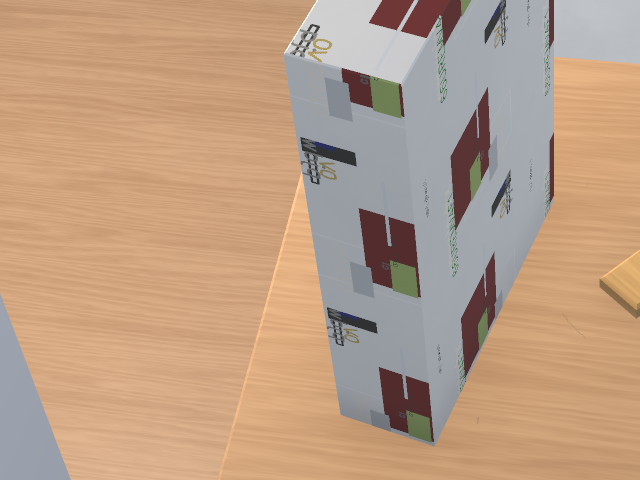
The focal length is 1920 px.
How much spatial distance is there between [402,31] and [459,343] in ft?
0.807

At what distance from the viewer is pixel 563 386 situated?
1.062 m

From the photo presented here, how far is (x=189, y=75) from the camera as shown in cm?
230.8

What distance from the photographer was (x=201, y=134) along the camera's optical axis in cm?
224.7

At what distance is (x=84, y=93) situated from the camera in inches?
90.78

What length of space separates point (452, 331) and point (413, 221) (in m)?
0.135

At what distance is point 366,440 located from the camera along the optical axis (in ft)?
3.454

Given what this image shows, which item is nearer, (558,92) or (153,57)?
(558,92)

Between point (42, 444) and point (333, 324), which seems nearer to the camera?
point (333, 324)

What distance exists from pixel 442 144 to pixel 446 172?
0.076ft

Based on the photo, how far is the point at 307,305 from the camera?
43.82 inches

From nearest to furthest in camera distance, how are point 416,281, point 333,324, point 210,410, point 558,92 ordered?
point 416,281 < point 333,324 < point 558,92 < point 210,410

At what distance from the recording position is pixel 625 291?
108.3 centimetres

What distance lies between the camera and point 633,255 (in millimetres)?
1098

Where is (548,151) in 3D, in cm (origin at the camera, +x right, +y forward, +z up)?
(13.0, 109.5, 5.0)

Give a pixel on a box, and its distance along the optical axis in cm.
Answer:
(420,187), 88.6 cm

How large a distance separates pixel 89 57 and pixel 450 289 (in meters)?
1.423

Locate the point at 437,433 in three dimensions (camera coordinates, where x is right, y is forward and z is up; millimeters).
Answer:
(64, 1043, -105)
